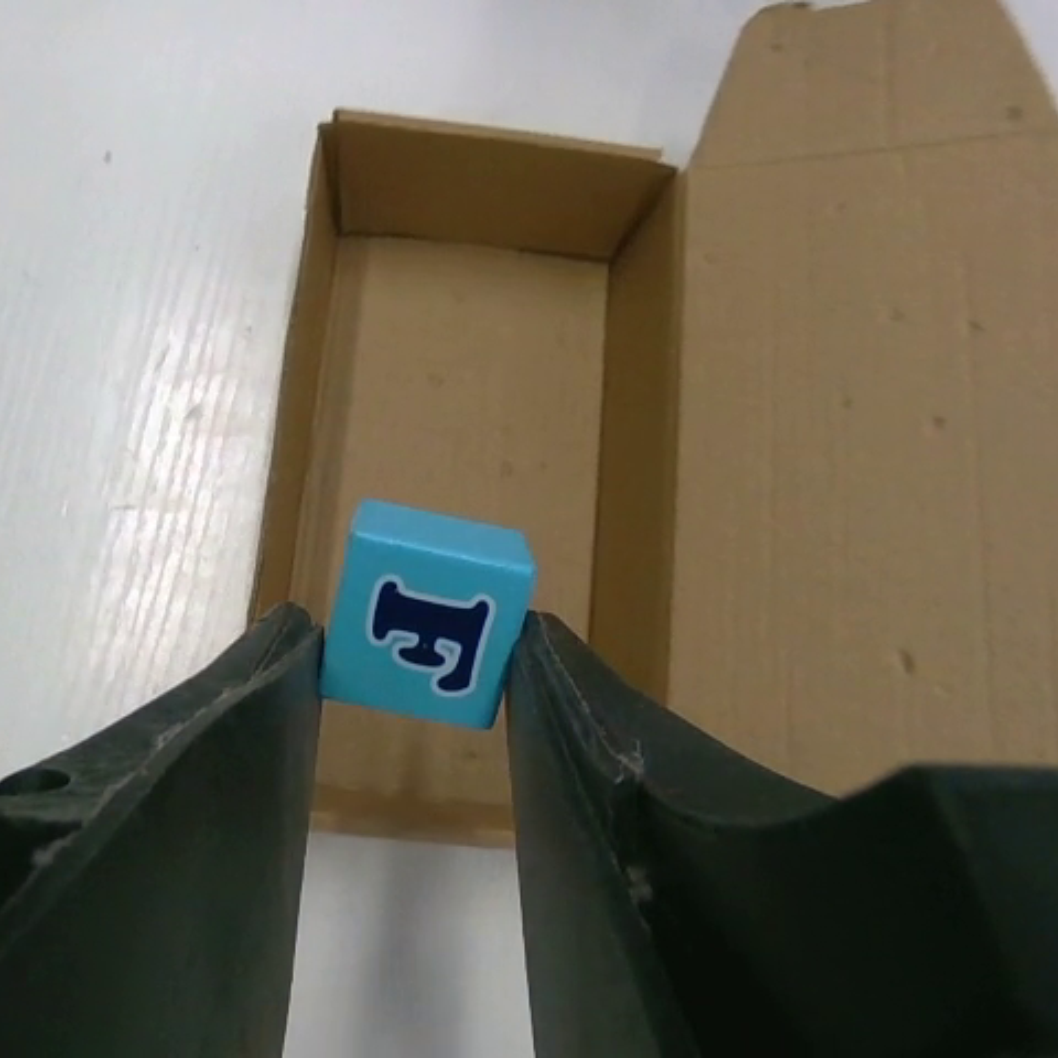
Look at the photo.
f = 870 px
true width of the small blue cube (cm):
2.7
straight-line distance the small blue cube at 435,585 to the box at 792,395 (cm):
12.0
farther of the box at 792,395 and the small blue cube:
box
